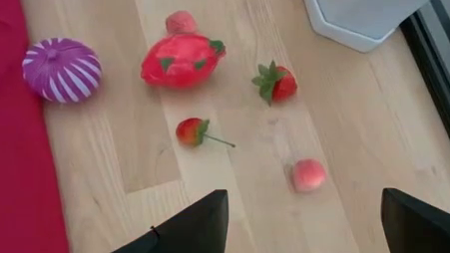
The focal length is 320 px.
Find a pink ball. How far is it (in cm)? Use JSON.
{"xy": [309, 174], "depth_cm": 29.7}
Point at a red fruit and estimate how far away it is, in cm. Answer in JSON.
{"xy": [184, 57], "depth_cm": 27.5}
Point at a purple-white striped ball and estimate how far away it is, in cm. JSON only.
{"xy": [62, 65], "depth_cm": 25.1}
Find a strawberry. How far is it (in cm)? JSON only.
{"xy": [274, 80], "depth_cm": 30.9}
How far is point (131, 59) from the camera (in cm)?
30.7
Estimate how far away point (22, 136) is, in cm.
25.9
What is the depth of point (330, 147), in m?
0.333
